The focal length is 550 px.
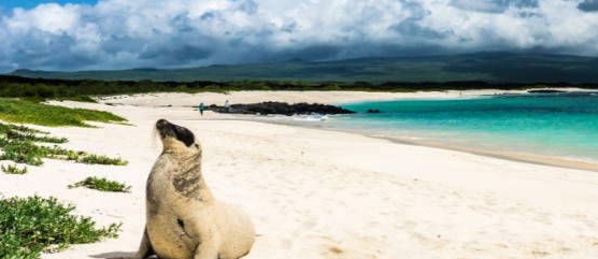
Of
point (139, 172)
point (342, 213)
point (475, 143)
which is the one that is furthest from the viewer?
point (475, 143)

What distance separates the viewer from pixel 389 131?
120 feet

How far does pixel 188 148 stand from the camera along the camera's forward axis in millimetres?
5848

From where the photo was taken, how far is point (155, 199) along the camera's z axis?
5831 millimetres

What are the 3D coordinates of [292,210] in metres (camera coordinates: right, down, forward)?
(-0.12, 1.41, 9.66)

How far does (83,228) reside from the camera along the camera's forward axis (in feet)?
21.9

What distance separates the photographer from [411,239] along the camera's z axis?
805 cm

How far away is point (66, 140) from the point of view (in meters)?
15.9

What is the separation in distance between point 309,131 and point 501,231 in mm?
24258

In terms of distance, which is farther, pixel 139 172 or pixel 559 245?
pixel 139 172

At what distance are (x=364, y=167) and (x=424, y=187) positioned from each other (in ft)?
14.0

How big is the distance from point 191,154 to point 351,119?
144 ft

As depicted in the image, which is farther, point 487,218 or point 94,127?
point 94,127

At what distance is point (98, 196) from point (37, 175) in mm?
1637

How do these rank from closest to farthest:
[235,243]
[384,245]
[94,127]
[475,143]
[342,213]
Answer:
[235,243] < [384,245] < [342,213] < [94,127] < [475,143]

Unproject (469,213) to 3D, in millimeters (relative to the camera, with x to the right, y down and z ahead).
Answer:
(3123, 1536, 10127)

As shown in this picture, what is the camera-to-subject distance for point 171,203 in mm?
5817

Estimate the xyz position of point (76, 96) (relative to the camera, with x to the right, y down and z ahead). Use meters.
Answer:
(-26.64, -4.00, 65.70)

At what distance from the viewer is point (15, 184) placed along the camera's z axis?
29.7ft

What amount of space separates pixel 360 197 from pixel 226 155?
22.5ft

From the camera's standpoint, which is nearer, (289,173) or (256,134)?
(289,173)

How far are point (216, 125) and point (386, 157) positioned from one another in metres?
17.5

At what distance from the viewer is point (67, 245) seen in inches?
243
